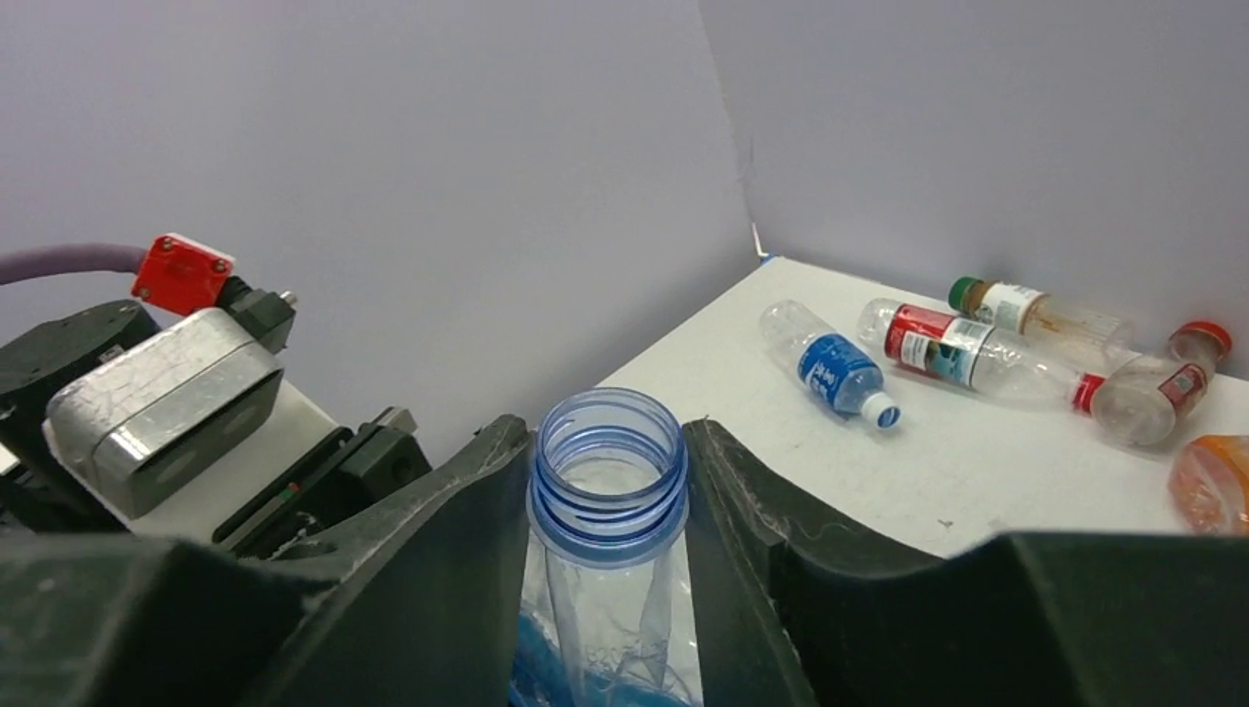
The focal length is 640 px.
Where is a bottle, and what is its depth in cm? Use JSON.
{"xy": [813, 352], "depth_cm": 67.3}
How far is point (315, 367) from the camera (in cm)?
68.0
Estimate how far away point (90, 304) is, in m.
0.55
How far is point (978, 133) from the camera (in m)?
0.63
